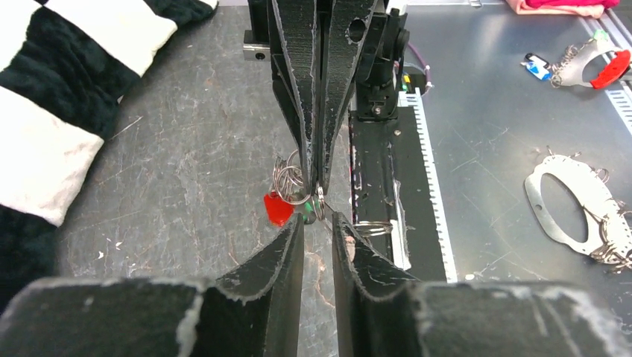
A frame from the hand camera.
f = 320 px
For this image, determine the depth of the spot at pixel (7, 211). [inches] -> 14.5 in
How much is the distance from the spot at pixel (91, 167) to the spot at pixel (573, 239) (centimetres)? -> 72.9 cm
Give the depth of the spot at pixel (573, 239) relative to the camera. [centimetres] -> 43.7 cm
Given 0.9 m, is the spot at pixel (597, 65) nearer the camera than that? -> Yes
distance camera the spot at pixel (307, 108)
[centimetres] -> 15.1 cm
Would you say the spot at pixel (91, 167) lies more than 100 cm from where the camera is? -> No
